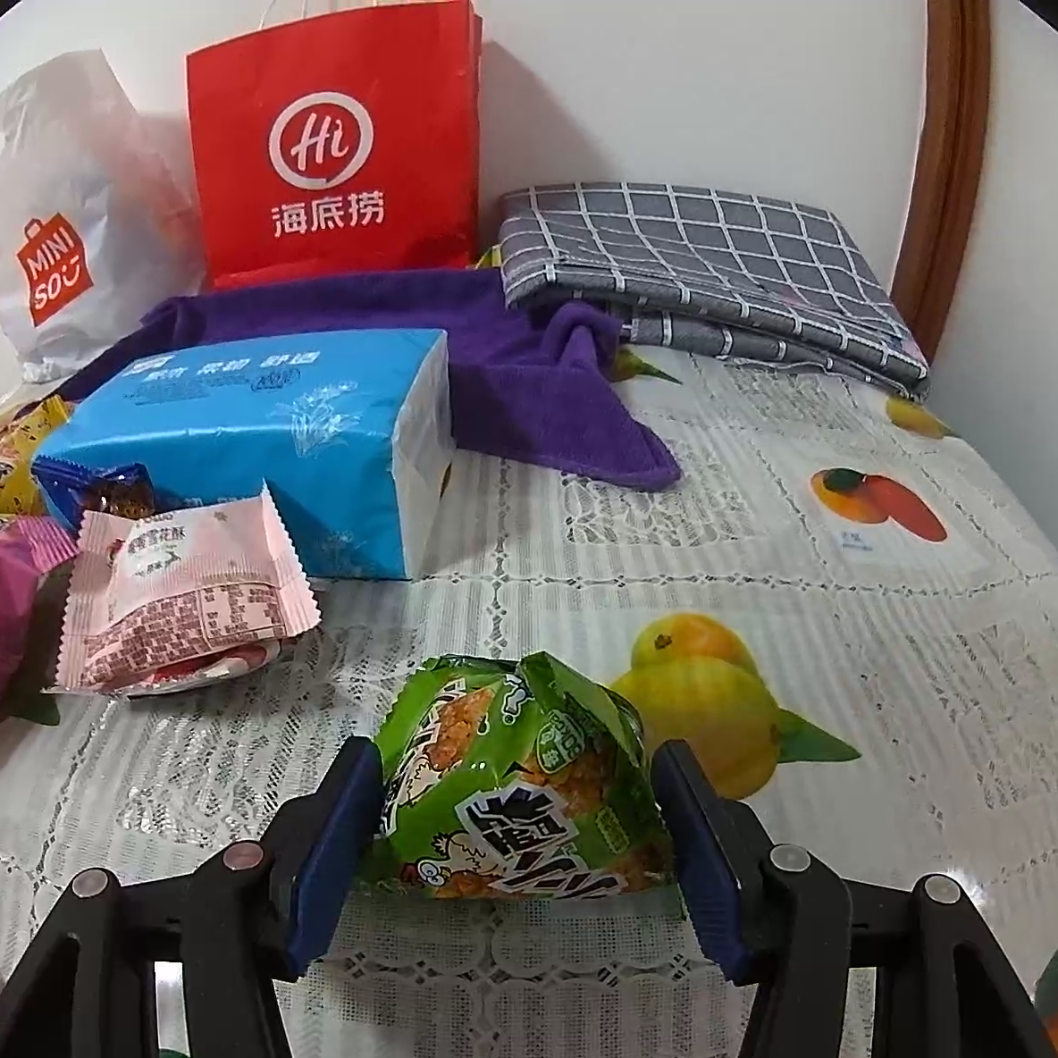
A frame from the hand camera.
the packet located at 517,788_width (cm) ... 4.8
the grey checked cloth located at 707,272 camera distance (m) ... 0.329
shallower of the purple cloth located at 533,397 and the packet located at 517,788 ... packet
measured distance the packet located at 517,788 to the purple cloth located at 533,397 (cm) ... 17.5
